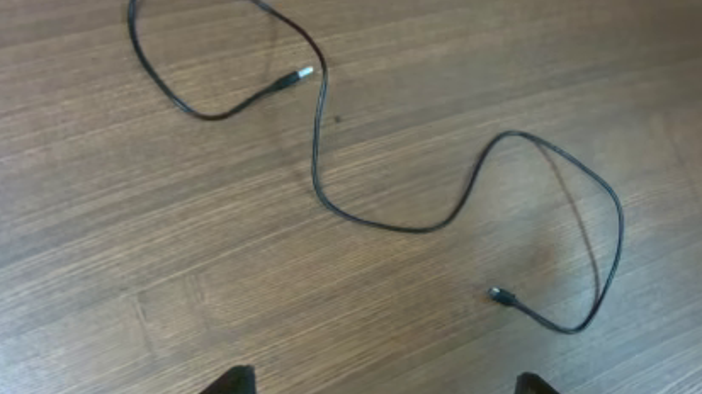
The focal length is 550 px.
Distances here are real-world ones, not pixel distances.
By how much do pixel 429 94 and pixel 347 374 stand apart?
22.7 cm

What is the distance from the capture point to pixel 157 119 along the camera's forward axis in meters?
0.389

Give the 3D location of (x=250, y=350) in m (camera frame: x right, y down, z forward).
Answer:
(-0.064, 0.100, 0.363)

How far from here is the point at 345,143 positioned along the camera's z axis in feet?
1.372

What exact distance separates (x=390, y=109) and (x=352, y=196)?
3.12 inches

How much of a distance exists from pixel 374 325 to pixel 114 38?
0.271 meters

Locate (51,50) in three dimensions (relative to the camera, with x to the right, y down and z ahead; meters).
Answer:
(-0.200, -0.099, 0.384)

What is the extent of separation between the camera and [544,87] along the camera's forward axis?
18.90 inches

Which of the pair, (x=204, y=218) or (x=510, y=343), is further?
(x=510, y=343)

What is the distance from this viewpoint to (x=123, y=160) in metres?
0.376

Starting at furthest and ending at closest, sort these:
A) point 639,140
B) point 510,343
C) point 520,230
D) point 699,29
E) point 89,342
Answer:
point 699,29 → point 639,140 → point 520,230 → point 510,343 → point 89,342

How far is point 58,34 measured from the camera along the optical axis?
388 mm

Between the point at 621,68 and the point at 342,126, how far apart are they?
0.287m

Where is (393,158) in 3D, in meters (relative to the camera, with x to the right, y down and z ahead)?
(0.033, -0.029, 0.424)

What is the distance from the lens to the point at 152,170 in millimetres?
378

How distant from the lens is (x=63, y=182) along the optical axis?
363mm

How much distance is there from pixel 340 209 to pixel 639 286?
265 mm

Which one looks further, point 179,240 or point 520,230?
point 520,230

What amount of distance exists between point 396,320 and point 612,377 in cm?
18.5

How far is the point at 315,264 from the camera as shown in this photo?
1.273ft

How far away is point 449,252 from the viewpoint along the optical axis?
41.5 cm

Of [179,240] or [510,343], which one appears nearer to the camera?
[179,240]

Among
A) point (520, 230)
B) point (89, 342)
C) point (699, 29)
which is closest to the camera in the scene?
point (89, 342)
